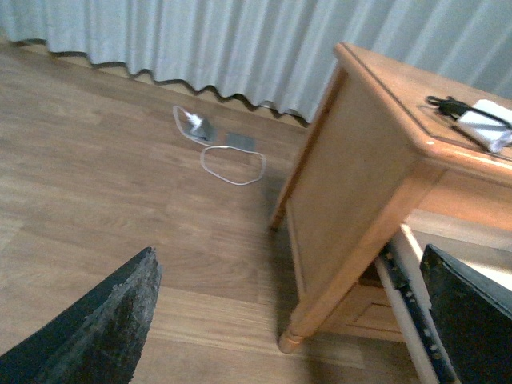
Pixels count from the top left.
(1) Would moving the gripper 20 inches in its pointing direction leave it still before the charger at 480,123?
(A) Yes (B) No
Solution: B
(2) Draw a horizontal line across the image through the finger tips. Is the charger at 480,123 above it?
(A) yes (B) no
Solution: A
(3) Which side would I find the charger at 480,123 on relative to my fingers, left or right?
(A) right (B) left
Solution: A
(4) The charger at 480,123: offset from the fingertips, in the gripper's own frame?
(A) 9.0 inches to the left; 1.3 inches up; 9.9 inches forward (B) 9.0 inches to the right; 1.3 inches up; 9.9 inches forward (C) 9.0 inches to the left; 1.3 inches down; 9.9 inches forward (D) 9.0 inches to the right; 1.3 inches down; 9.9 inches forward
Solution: D
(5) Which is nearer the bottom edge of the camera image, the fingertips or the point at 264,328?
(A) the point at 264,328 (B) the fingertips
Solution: A
